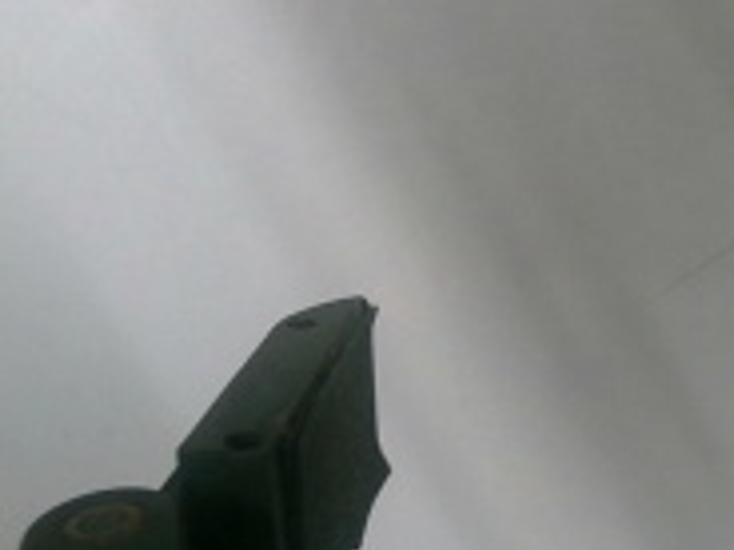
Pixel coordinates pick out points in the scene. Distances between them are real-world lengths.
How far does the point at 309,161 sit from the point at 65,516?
0.571ft

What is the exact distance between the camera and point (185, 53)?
0.800 ft

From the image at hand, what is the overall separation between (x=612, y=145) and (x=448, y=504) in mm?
111

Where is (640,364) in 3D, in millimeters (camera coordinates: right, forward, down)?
(78, 236, 25)

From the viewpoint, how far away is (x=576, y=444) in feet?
0.781

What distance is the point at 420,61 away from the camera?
0.239 meters

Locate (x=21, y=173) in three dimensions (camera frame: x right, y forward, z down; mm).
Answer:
(-88, 247, -26)

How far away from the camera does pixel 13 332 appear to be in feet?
0.814

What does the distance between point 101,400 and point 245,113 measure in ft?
0.283

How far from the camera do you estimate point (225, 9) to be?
0.797 feet

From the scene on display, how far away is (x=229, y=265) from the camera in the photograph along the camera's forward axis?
244 mm

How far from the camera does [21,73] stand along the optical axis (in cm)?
24.7

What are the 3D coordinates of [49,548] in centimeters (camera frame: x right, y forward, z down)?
(-2.4, 7.1, 2.2)

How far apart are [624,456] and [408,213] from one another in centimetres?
9.2

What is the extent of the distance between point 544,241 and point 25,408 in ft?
0.482

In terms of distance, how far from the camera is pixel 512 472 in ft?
0.786

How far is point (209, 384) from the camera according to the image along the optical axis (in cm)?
24.5

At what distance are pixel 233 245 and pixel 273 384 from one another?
15.7cm
